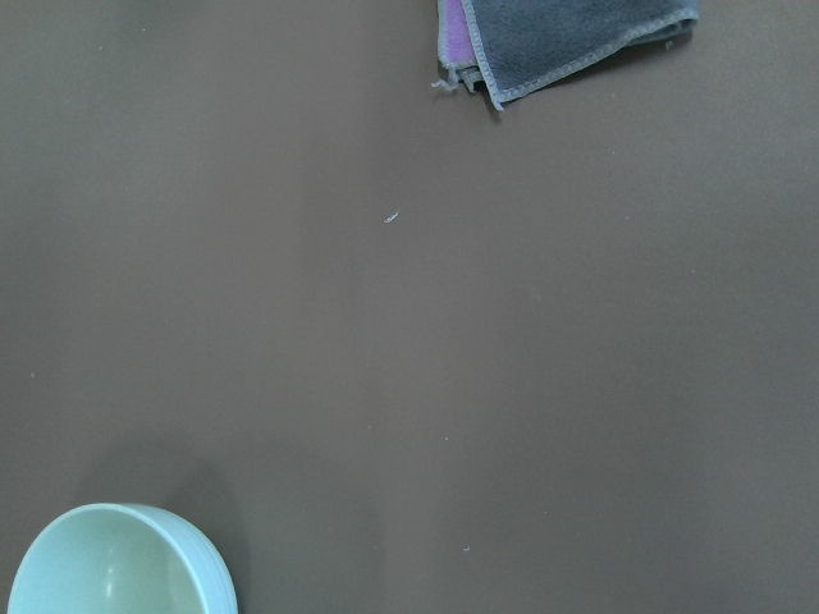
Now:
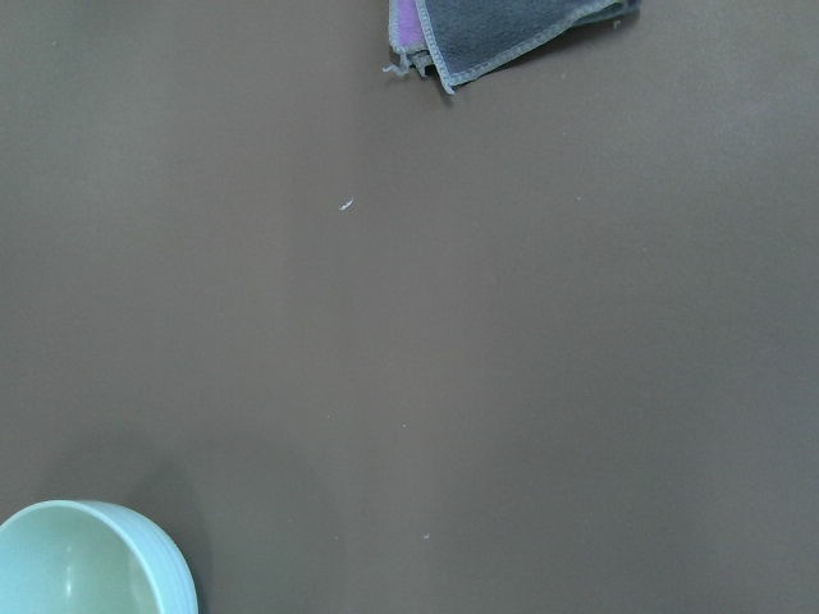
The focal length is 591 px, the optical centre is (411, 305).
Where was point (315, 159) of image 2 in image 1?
[361, 171]
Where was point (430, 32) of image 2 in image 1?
[480, 48]
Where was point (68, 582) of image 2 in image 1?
[108, 583]
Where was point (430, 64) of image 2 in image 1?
[479, 80]
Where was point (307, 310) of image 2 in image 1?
[350, 320]
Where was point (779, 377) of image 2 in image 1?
out of view
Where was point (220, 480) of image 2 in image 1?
[260, 486]
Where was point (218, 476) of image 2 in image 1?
[258, 482]
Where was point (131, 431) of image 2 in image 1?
[171, 435]
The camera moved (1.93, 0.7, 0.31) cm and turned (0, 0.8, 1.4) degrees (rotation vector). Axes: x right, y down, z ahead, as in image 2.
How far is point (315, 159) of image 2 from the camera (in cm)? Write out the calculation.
Same point in image 1: (361, 171)
Lens distortion: small
Without the rotation = (361, 171) rotated by (0, -0.8, -1.4) degrees = (349, 172)
Shift in x = 349 - 315 = 34 px
Pixels from centre = 349 - 411 = -62 px
Depth = (focal length × move right - pixels from centre × move ahead) / shift = (591 × 1.93 - (-62) × 0.31) / 34 = (1140.63 - (-19.22)) / 34 = 1159.85 / 34 = 34.1 cm
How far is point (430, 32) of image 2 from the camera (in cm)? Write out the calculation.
Same point in image 1: (480, 48)
Lens distortion: small
Without the rotation = (480, 48) rotated by (0, -0.8, -1.4) degrees = (465, 47)
Shift in x = 465 - 430 = 35 px
Pixels from centre = 465 - 411 = 54 px
Depth = (focal length × move right - pixels from centre × move ahead) / shift = (591 × 1.93 - 54 × 0.31) / 35 = (1140.63 - 16.74) / 35 = 1123.89 / 35 = 32.1 cm
